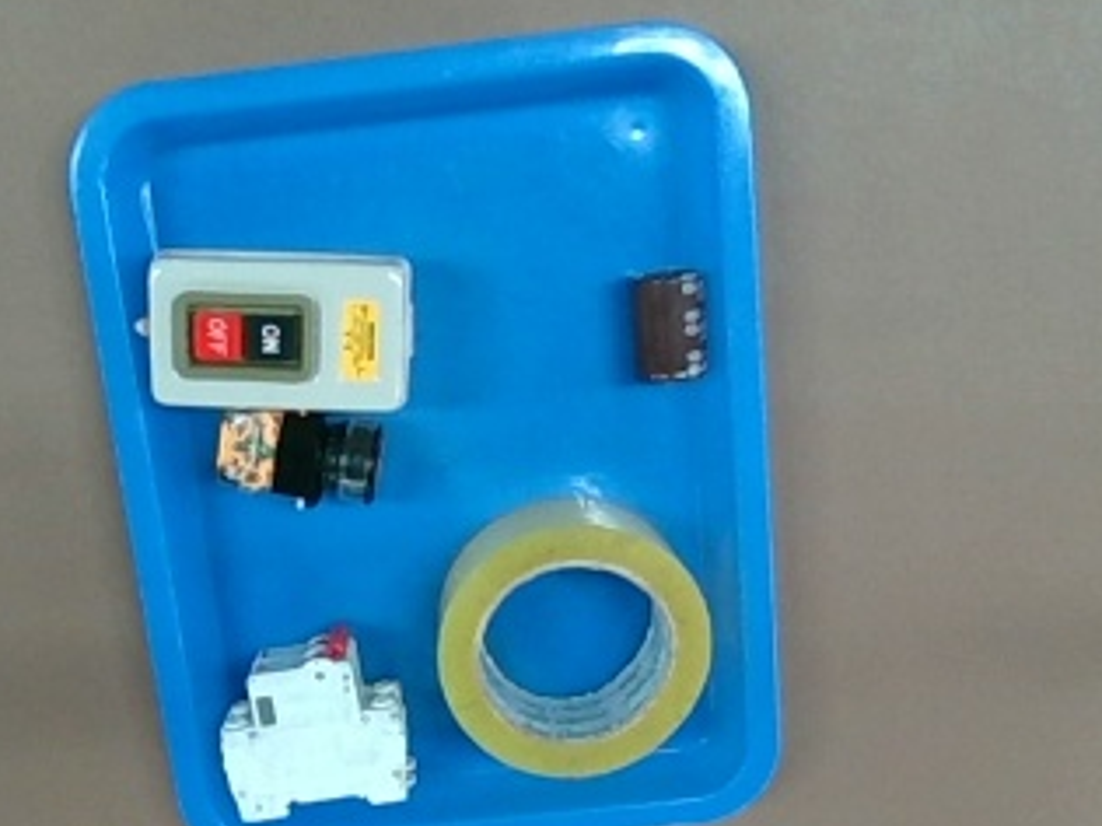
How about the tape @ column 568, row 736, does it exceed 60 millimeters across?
yes

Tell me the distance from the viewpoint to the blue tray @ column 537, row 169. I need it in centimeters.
55.0

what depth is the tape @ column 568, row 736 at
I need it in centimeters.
57.5

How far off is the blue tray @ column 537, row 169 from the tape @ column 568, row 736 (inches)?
9.2

